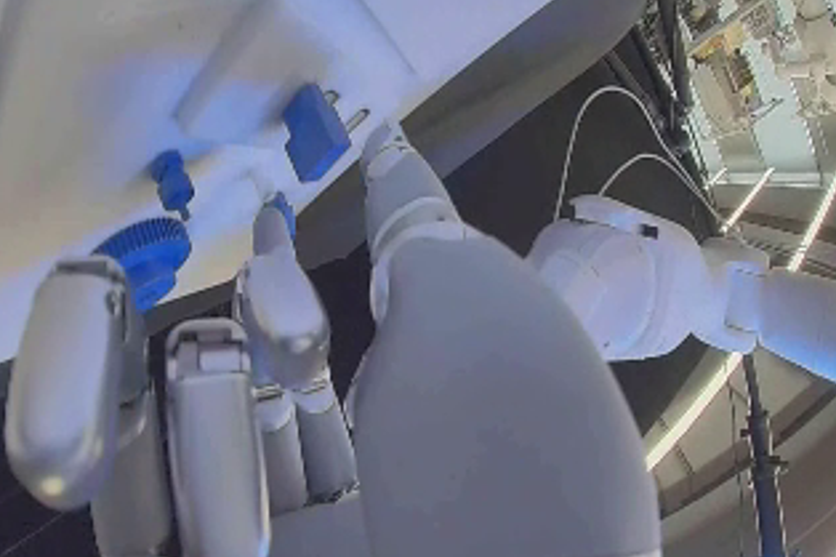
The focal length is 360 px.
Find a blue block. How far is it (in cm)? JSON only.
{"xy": [315, 134], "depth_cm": 12.9}
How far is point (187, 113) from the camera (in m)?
0.107
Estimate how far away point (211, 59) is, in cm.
9.8
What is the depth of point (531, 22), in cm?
21.8
